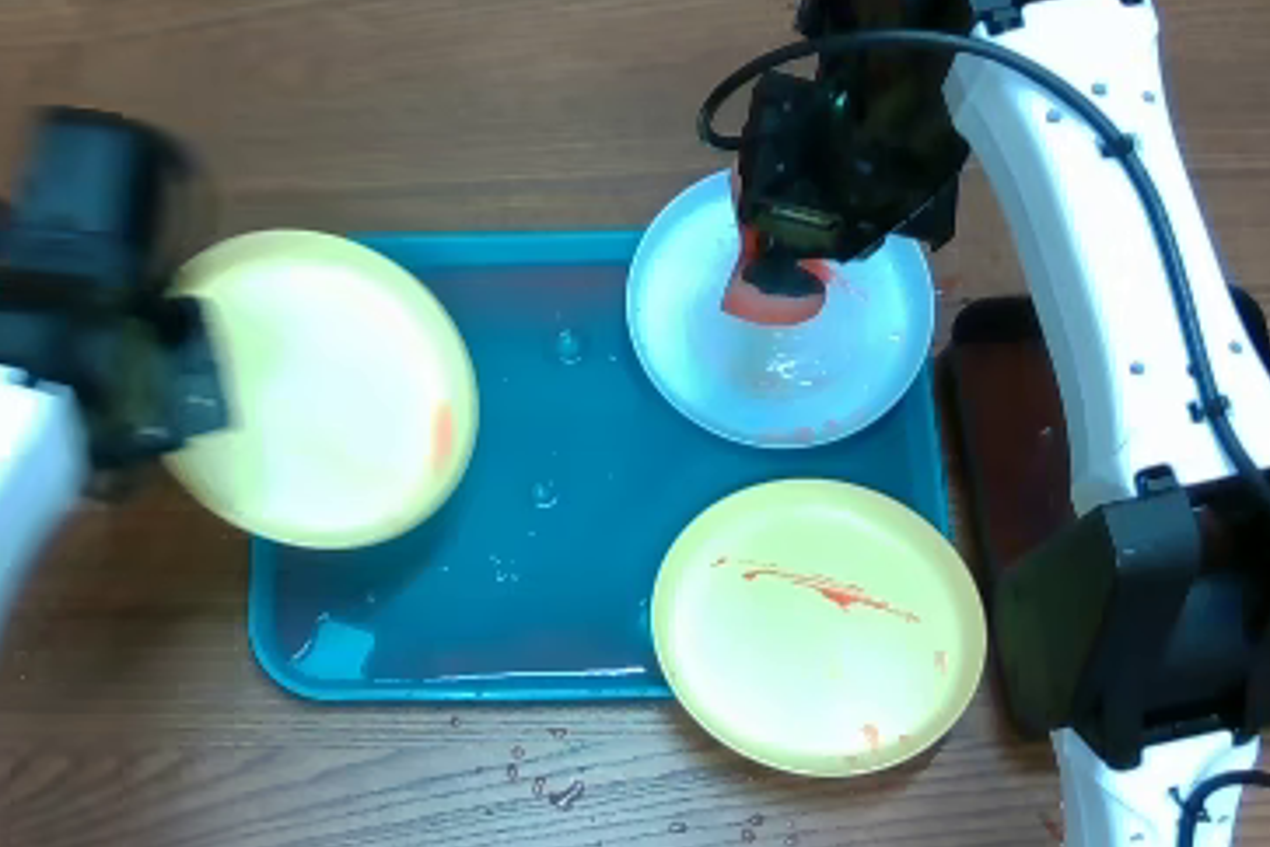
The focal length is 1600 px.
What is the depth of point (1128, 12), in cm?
55.6
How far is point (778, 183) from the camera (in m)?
0.726
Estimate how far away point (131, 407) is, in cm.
60.0
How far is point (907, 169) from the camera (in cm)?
69.3
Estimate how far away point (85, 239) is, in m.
0.614
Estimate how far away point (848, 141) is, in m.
0.697
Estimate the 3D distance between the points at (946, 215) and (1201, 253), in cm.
21.6
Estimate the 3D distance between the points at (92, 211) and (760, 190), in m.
0.300
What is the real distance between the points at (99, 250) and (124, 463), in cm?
15.1
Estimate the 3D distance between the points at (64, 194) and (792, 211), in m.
0.325
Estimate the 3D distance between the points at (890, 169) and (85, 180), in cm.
34.1
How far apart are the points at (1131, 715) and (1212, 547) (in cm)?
6.7
